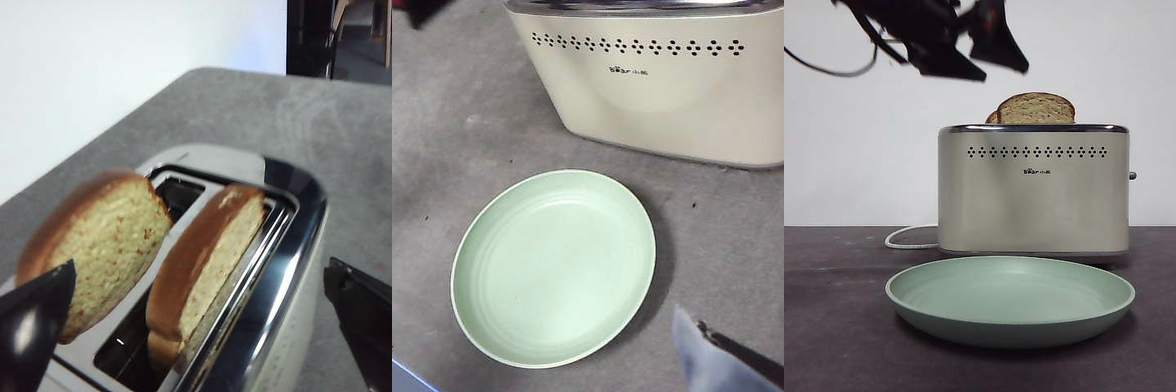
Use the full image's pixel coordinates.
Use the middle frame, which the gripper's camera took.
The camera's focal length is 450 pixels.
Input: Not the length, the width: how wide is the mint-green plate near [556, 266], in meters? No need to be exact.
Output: Somewhere near 0.20 m.
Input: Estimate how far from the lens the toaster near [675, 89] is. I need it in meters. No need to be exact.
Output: About 0.34 m.
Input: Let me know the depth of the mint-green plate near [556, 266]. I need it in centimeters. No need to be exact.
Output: Maybe 43 cm.
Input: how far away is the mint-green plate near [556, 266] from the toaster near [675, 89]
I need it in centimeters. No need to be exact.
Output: 18 cm or so.
